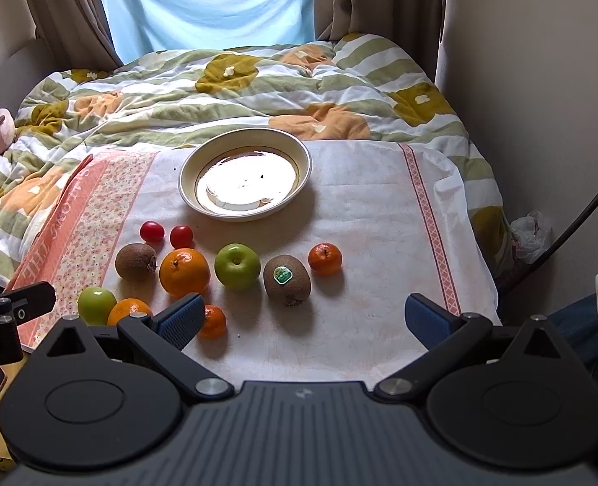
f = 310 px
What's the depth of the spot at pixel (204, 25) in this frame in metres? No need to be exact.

1.30 m

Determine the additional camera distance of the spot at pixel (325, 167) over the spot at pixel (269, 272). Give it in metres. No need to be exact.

0.14 m

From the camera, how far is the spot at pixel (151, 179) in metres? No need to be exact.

0.49 m

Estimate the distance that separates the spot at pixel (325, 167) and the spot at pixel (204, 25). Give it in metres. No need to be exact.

1.42 m

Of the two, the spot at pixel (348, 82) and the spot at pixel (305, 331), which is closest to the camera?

the spot at pixel (305, 331)

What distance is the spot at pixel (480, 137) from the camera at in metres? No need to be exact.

1.01 m

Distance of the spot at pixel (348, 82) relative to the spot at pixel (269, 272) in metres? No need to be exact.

0.82 m

